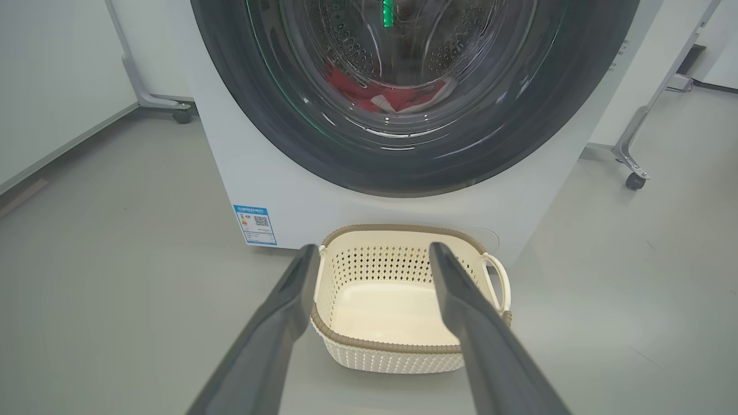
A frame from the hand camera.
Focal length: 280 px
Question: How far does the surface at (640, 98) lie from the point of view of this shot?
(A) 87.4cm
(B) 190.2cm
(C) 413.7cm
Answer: A

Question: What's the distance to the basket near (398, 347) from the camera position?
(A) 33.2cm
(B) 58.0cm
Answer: A

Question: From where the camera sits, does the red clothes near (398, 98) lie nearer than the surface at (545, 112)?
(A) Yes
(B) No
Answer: B

